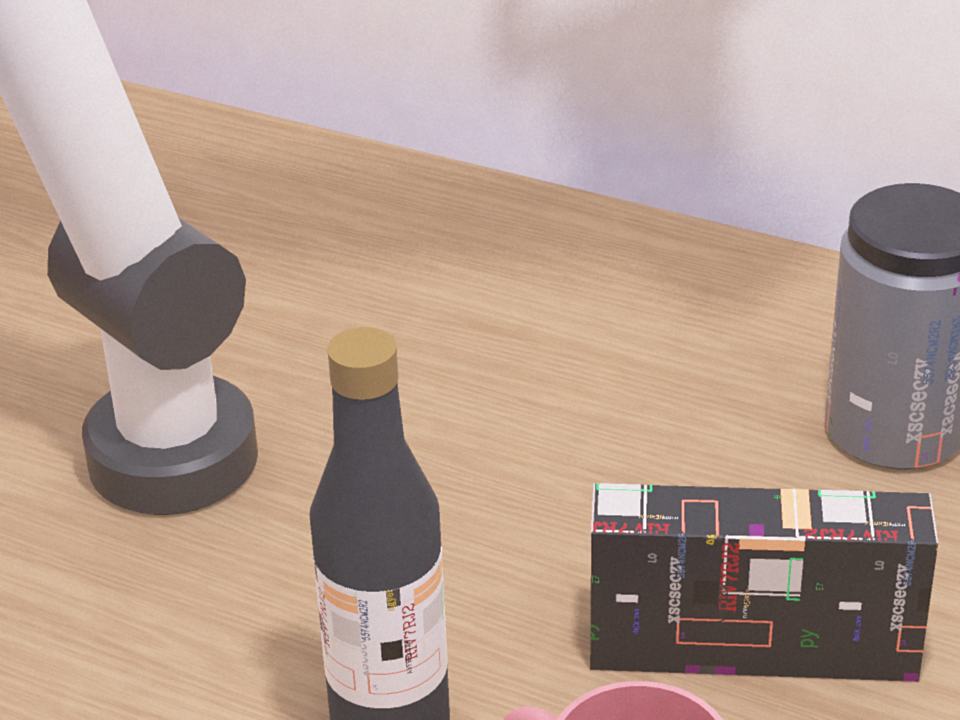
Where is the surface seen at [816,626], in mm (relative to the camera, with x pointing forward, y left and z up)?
(1016, -167, -132)

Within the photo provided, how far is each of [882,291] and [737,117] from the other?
346 millimetres

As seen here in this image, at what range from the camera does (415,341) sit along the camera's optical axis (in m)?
1.283

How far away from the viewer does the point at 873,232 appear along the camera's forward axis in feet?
3.606

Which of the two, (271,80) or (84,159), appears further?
(271,80)

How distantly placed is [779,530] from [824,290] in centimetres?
36.0

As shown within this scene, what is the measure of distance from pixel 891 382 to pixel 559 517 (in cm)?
19.8

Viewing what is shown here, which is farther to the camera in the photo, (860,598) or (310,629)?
(310,629)

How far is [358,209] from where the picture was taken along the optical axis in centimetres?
141.1

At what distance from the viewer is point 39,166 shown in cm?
103.1

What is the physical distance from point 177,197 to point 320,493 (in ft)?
1.807

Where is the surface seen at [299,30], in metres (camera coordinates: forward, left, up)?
(1.555, 0.137, 0.251)

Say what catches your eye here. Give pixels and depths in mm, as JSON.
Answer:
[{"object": "bottle", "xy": [377, 548], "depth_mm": 916}]

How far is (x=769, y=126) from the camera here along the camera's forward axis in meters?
1.408

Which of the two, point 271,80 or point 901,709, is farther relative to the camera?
point 271,80

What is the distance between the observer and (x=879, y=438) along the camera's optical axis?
1153 mm

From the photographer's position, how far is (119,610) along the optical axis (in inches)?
43.02

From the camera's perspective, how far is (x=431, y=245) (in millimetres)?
1372
